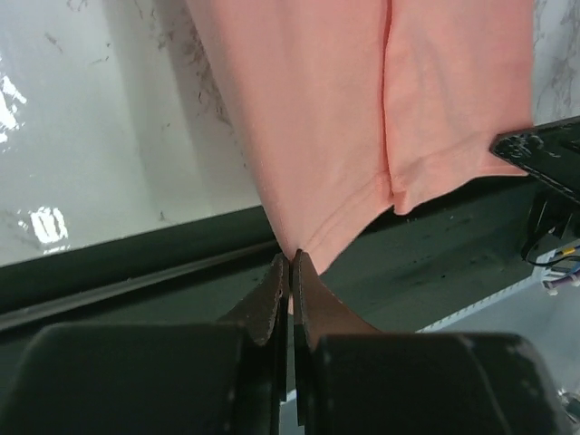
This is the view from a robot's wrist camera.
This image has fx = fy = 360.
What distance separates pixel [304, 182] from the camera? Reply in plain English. Depth: 168 millimeters.
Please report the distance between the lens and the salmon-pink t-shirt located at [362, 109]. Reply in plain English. Estimated at 179 millimeters.
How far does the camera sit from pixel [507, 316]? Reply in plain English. Roughly 388 millimeters.
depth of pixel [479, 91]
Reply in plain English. Close to 211 millimeters.
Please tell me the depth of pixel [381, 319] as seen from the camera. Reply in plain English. Its depth is about 271 millimeters.
